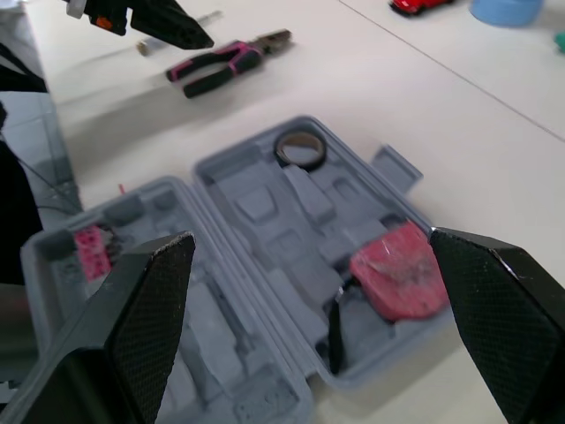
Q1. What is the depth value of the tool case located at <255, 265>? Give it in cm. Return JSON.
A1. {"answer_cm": 22.7}

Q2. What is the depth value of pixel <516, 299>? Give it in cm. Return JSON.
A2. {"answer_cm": 6.6}

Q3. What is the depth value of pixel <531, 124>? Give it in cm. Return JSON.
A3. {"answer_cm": 31.8}

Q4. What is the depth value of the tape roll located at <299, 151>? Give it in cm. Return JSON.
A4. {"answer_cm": 29.7}

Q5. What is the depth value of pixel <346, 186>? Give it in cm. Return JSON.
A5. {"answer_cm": 27.4}

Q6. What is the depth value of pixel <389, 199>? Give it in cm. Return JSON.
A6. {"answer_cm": 25.6}

